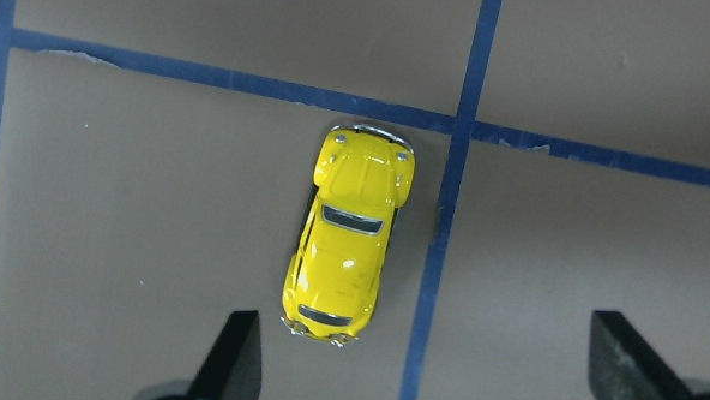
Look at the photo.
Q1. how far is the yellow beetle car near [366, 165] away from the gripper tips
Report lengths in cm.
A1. 10.3

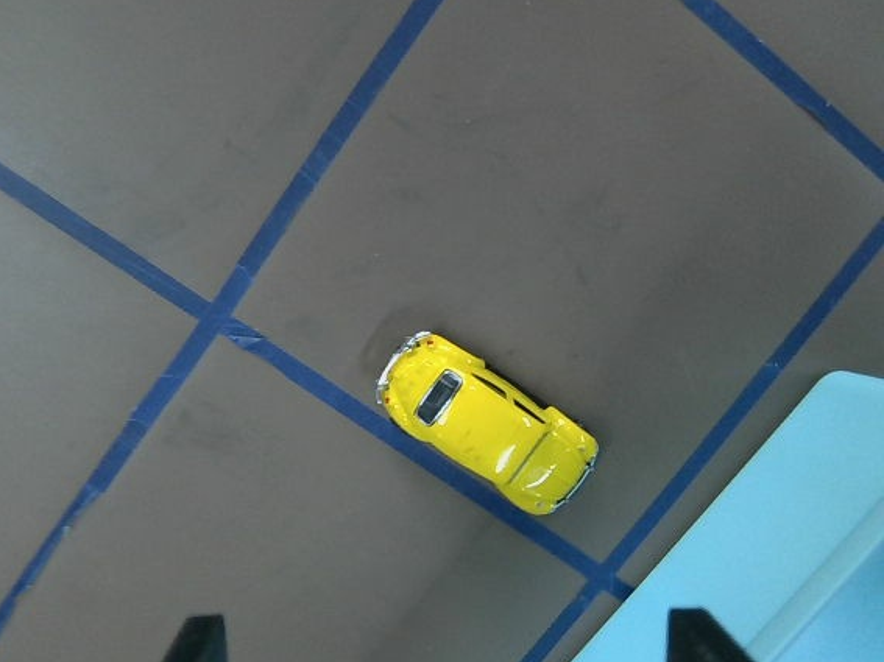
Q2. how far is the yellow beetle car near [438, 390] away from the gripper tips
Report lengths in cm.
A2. 16.5

